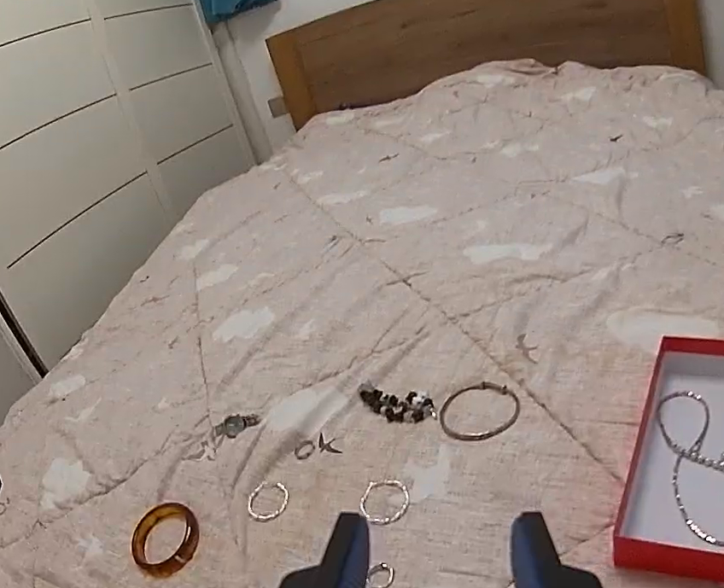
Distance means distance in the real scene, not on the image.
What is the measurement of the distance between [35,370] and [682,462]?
1.416 metres

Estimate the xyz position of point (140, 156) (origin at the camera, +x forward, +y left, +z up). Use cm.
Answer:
(164.4, 76.0, 49.0)

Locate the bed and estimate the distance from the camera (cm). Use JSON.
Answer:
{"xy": [534, 225], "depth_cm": 73.1}

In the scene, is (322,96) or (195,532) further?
(322,96)

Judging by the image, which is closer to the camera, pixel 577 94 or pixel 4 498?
pixel 4 498

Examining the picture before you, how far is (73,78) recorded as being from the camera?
137.2 centimetres

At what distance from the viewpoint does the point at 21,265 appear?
3.923 ft

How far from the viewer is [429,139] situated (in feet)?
4.262

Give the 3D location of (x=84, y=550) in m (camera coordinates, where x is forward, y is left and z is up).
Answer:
(0.450, 0.305, -0.249)

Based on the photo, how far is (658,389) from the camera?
14.51 inches

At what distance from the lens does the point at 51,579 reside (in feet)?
1.401

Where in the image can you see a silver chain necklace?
[713, 473]

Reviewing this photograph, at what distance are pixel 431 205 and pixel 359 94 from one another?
1.192 metres

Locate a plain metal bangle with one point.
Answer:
(480, 413)

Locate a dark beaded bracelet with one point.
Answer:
[399, 404]

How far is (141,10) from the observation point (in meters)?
1.642

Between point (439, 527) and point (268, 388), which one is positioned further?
point (268, 388)

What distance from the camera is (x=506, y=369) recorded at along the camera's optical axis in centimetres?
46.9

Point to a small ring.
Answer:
(305, 449)

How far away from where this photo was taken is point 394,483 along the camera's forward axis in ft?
1.300

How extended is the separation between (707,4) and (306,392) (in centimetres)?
185.9

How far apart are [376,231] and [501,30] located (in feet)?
3.937
